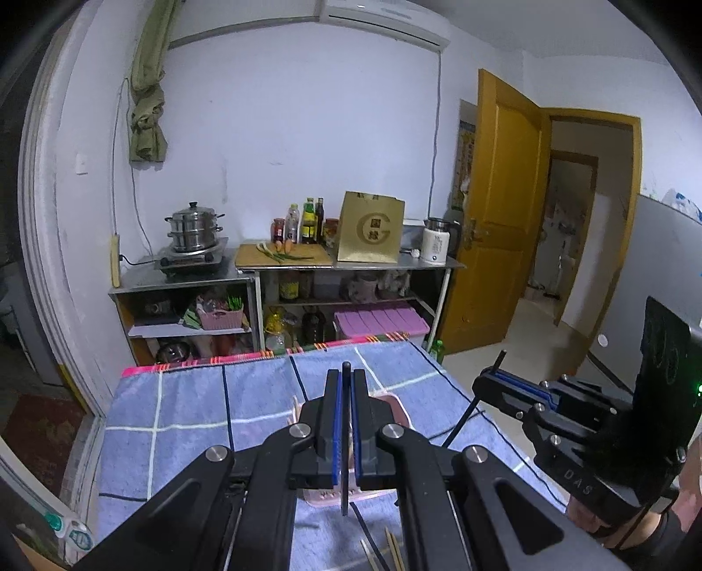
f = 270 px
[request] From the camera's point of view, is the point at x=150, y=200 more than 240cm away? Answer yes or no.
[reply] No.
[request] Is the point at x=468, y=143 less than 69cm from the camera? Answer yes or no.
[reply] No.
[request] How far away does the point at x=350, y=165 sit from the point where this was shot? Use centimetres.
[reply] About 144.4cm from the camera.
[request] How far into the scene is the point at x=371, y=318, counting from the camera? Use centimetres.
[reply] 160.4cm or so.
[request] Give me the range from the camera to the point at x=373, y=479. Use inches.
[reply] I'd estimate 2.6in.
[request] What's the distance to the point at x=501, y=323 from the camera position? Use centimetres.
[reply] Depth: 196.7cm.
